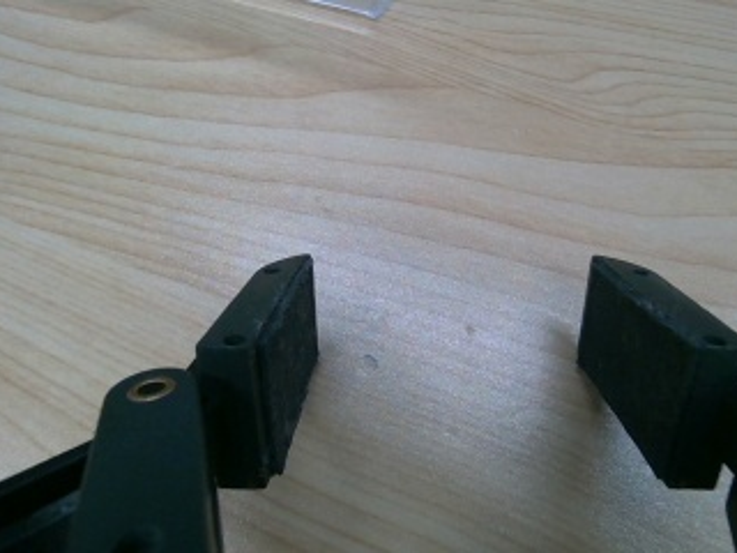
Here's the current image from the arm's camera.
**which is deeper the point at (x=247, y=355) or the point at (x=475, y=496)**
point at (x=475, y=496)

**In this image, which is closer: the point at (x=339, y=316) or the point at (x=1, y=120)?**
point at (x=339, y=316)

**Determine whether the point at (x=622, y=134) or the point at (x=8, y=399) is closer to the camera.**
point at (x=8, y=399)

